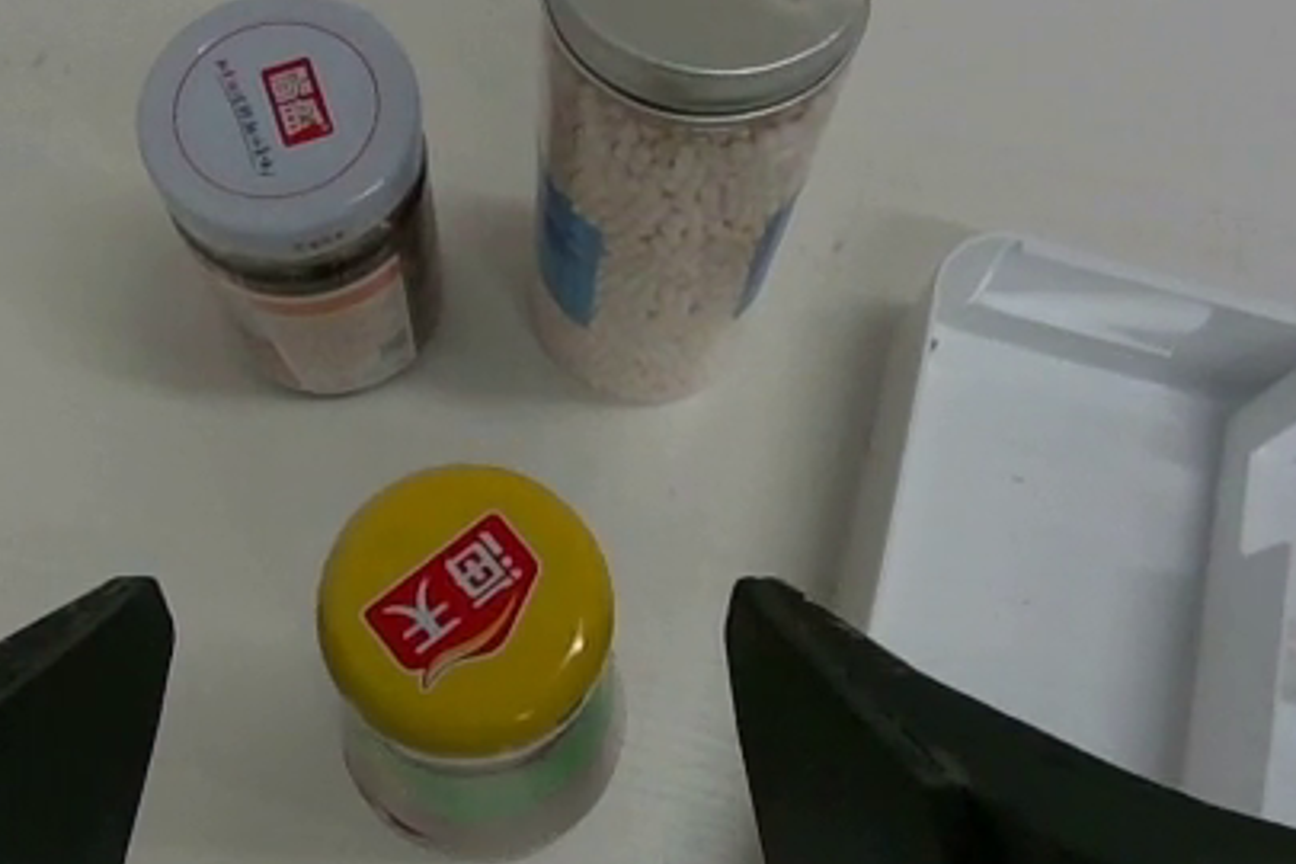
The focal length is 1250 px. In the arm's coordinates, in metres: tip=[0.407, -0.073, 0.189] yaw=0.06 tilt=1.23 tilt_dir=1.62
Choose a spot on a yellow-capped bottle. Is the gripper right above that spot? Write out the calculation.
Yellow-capped bottle: pixel (468, 644)
Going straight down, the gripper lands at: (442, 608)
Gap right in the picture ~ 0.004 m
Gap up in the picture ~ -0.007 m
Picture right, in the arm's axes = (cos(yaw), sin(yaw)) = (cos(0.06), sin(0.06)) = (0.998, 0.060)
Picture up, in the arm's axes = (-sin(yaw), cos(yaw)) = (-0.060, 0.998)
Move = gap right * picture right + gap up * picture up = 0.004 * (0.998, 0.060) + (-0.007) * (-0.060, 0.998) = (0.004, -0.007) m
New position = tip + move = (0.407, -0.073) + (0.004, -0.007) = (0.411, -0.080) m
Length of the move = sqrt(0.004**2 + (-0.007)**2) = 0.008 m
Lined up (within 0.02 m)? 0.008 < 0.02, so yes
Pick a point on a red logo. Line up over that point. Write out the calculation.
Red logo: pixel (299, 104)
Going straight down, the gripper lands at: (442, 608)
Gap right in the picture ~ -0.032 m
Gap up in the picture ~ 0.129 m
Picture right, in the arm's axes = (cos(yaw), sin(yaw)) = (cos(0.06), sin(0.06)) = (0.998, 0.060)
Picture up, in the arm's axes = (-sin(yaw), cos(yaw)) = (-0.060, 0.998)
Move = gap right * picture right + gap up * picture up = -0.032 * (0.998, 0.060) + 0.129 * (-0.060, 0.998) = (-0.040, 0.127) m
New position = tip + move = (0.407, -0.073) + (-0.040, 0.127) = (0.367, 0.054) m
Length of the move = sqrt((-0.040)**2 + 0.127**2) = 0.133 m
Lined up to begin with (within 0.02 m)? 0.133 >= 0.02, so no
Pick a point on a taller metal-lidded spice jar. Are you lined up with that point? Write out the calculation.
Taller metal-lidded spice jar: pixel (699, 132)
Going straight down, the gripper lands at: (442, 608)
Gap right in the picture ~ 0.045 m
Gap up in the picture ~ 0.094 m
Picture right, in the arm's axes = (cos(yaw), sin(yaw)) = (cos(0.06), sin(0.06)) = (0.998, 0.060)
Picture up, in the arm's axes = (-sin(yaw), cos(yaw)) = (-0.060, 0.998)
Move = gap right * picture right + gap up * picture up = 0.045 * (0.998, 0.060) + 0.094 * (-0.060, 0.998) = (0.039, 0.097) m
New position = tip + move = (0.407, -0.073) + (0.039, 0.097) = (0.446, 0.024) m
Length of the move = sqrt(0.039**2 + 0.097**2) = 0.105 m
Lined up (within 0.02 m)? 0.105 >= 0.02, so no
